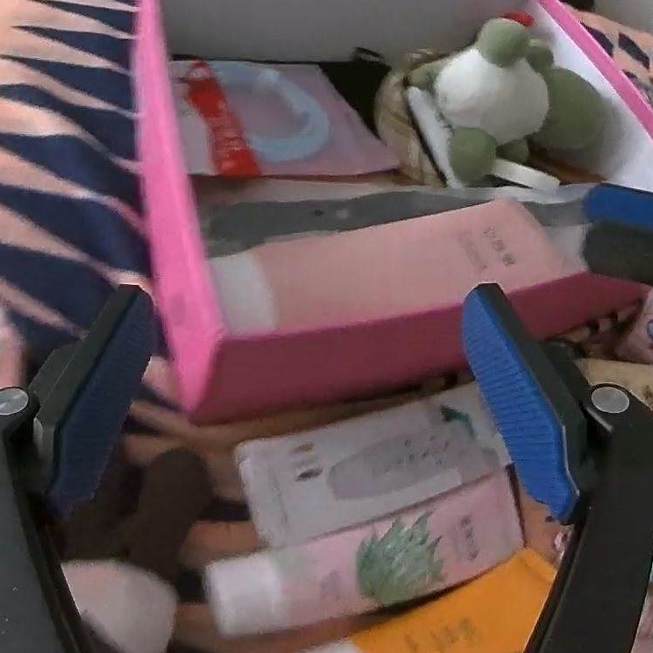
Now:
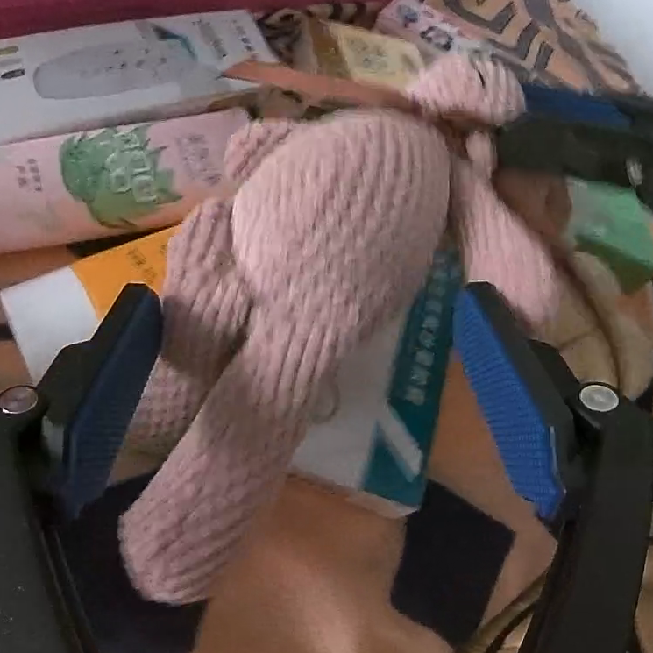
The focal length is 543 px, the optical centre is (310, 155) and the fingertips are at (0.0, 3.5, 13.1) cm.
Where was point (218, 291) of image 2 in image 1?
out of view
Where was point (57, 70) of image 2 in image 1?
[350, 469]
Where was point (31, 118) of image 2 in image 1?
[326, 519]
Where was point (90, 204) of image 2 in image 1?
[376, 598]
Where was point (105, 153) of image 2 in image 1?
[392, 556]
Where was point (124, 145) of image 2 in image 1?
[408, 544]
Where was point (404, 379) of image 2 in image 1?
out of view
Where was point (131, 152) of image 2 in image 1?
[414, 550]
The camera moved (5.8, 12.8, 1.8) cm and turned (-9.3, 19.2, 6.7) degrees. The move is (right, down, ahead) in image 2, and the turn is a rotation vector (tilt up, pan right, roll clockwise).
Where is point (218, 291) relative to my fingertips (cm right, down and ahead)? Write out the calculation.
Match in image 1: out of view, so can't triangulate
Depth: about 11.7 cm
Right of the camera = (x - centre x) * depth / focal length = (218 - 310) * 11.7 / 543 = -2.0 cm
Down from the camera = (y - centre y) * depth / focal length = (291 - 155) * 11.7 / 543 = 2.9 cm
Offset = (right, down, depth) - fingertips = (-2.0, 2.9, 11.7) - (0.0, 3.5, 13.1) = (-2.0, -0.6, -1.4) cm
Between the fingers? maybe
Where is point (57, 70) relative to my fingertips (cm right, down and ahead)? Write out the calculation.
Match in image 1: (350, 469)
Lens distortion: too large to triangulate
Depth: about 19.0 cm
Right of the camera: about -9.7 cm
Down from the camera: about -3.3 cm
Offset = (right, down, depth) - fingertips = (-9.7, -3.3, 19.0) - (0.0, 3.5, 13.1) = (-9.7, -6.8, 5.9) cm
Between the fingers? no
